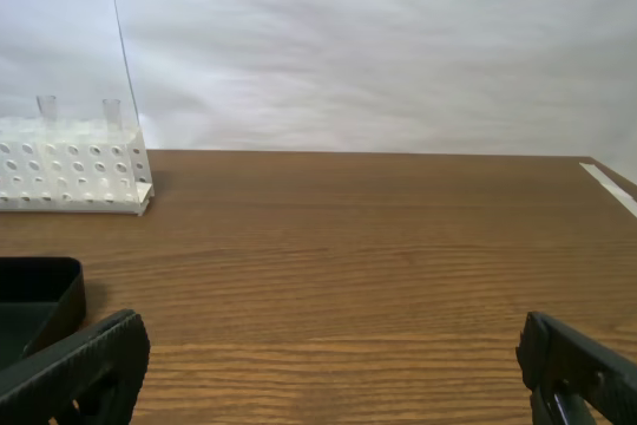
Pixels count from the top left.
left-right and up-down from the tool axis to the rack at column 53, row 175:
Left 31 cm, then down 9 cm.
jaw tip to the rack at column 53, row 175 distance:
45 cm.
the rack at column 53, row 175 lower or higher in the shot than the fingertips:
Higher.
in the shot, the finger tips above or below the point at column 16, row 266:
Below.
